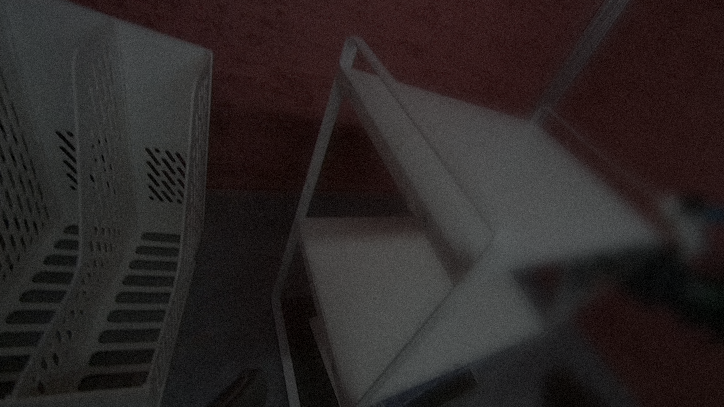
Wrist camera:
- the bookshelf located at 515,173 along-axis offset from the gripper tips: 184mm
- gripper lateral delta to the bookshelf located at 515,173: right 94mm
